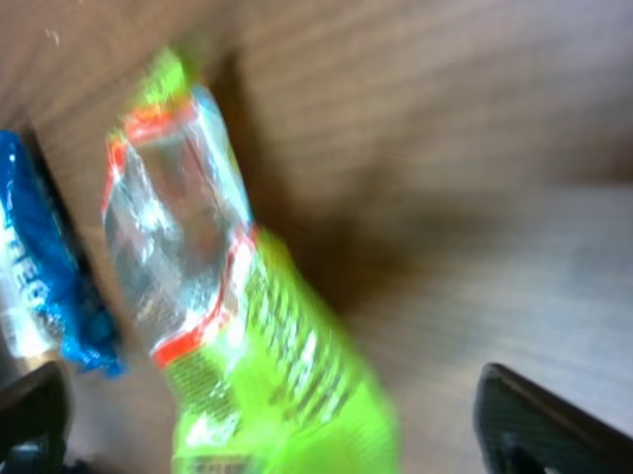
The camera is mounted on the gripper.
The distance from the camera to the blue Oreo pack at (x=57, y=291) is three hundred fourteen millimetres.
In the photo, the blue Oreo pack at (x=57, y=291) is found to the left of the gripper.
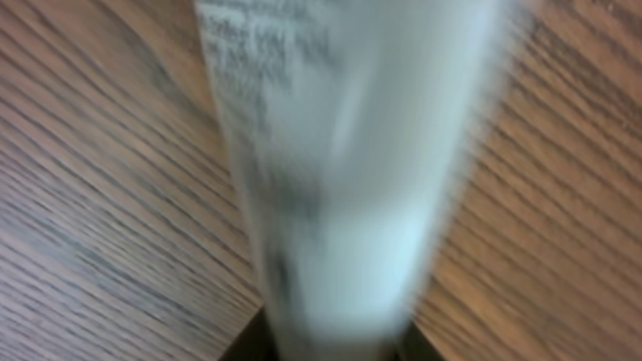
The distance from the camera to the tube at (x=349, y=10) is one hundred forty-one millimetres.
